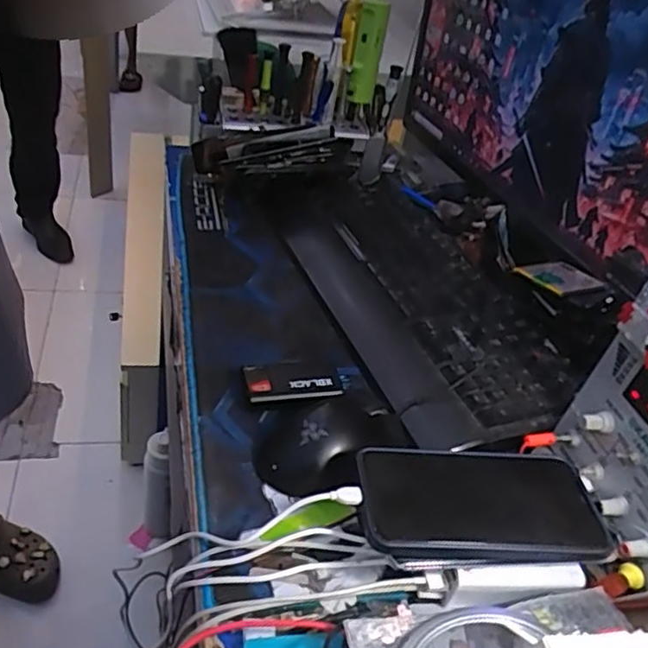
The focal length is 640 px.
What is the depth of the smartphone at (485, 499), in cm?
43.0
